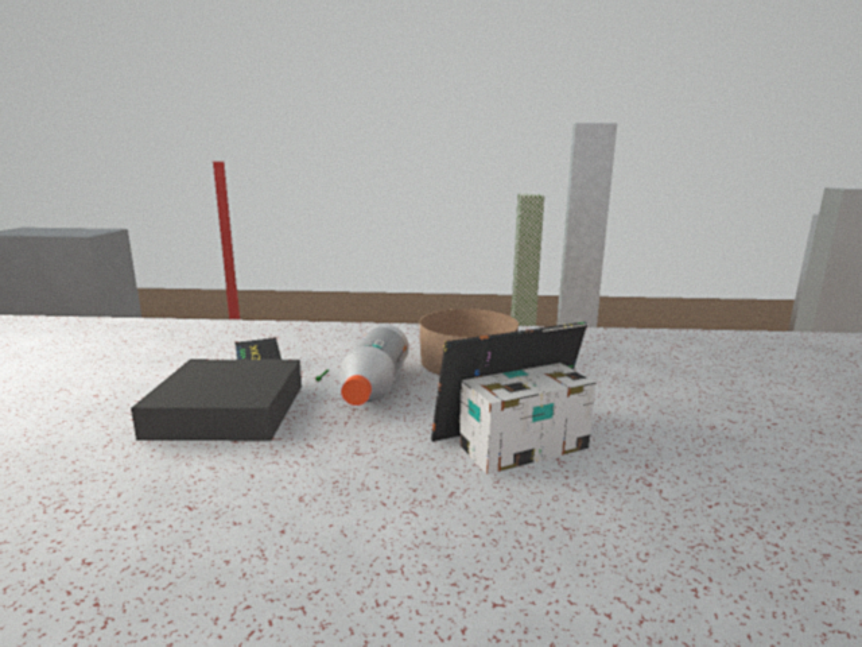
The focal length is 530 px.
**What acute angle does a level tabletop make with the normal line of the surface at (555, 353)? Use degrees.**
14°

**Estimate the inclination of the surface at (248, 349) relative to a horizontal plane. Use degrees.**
27°

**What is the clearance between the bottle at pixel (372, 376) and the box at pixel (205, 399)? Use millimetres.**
51mm

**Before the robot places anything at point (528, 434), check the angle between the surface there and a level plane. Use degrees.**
90°

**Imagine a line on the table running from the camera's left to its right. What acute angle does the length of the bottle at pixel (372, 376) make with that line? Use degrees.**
82°

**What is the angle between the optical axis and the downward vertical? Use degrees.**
73°

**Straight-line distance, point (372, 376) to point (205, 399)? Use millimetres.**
166mm

